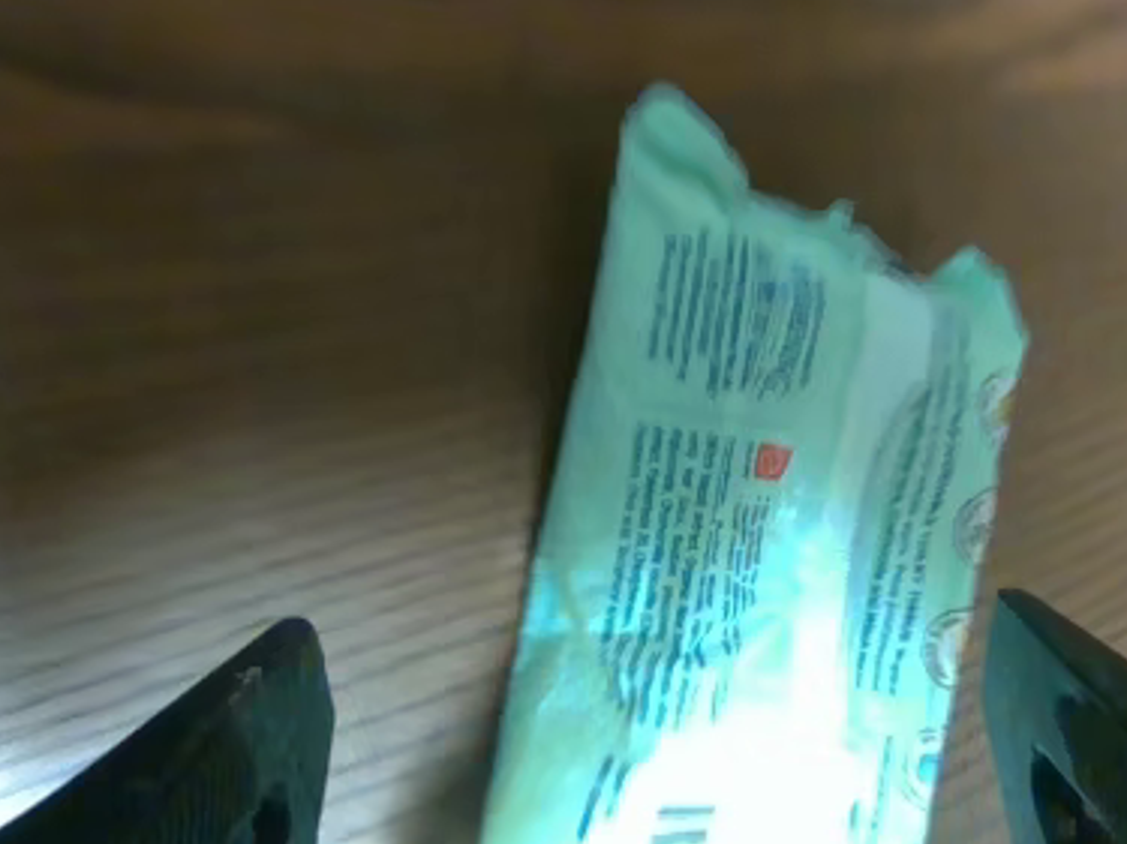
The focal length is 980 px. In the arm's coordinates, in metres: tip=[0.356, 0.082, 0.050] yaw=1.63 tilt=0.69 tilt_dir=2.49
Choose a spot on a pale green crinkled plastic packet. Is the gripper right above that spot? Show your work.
Pale green crinkled plastic packet: pixel (767, 512)
Going straight down, the gripper lands at: (447, 595)
Gap right in the picture ≈ 0.037 m
Gap up in the picture ≈ 0.013 m
Picture right, in the arm's axes = (cos(yaw), sin(yaw)) = (cos(1.63), sin(1.63)) = (-0.059, 0.998)
Picture up, in the arm's axes = (-sin(yaw), cos(yaw)) = (-0.998, -0.059)
Move = gap right × picture right + gap up × picture up = 0.037 × (-0.059, 0.998) + 0.013 × (-0.998, -0.059) = (-0.015, 0.036) m
New position = tip + move = (0.356, 0.082) + (-0.015, 0.036) = (0.341, 0.118) m
Length of the move = √((-0.015)² + 0.036²) = 0.039 m
Lined up (within 0.02 m)? 0.039 ≥ 0.02, so no
